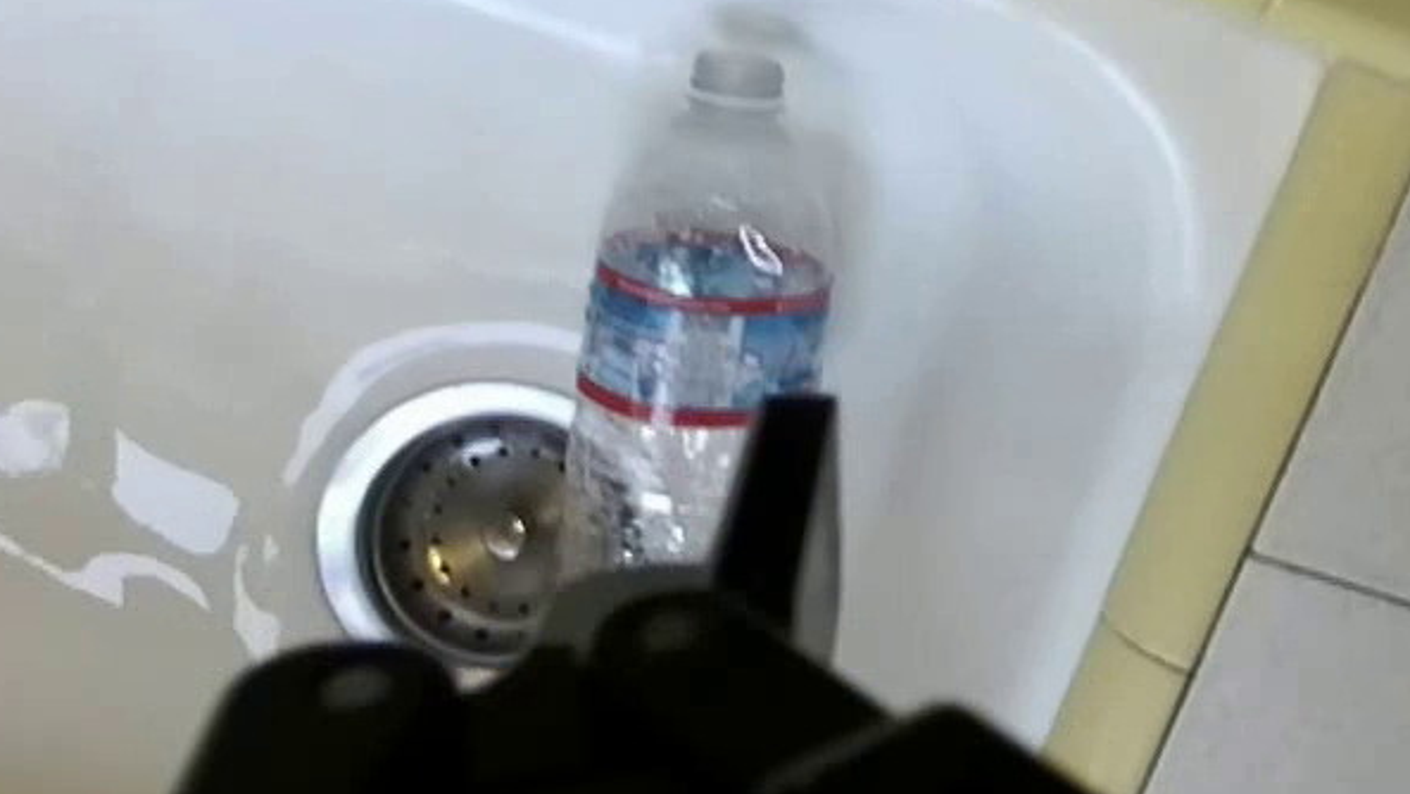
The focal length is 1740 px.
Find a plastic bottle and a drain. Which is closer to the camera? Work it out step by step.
Plastic bottle: pixel (707, 300), depth ≈ 49.0 cm
Drain: pixel (443, 490), depth ≈ 56.4 cm
Depths: 49.0 < 56.4
Answer: plastic bottle
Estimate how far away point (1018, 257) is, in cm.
49.8
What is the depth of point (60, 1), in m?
0.512
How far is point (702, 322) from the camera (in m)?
0.490
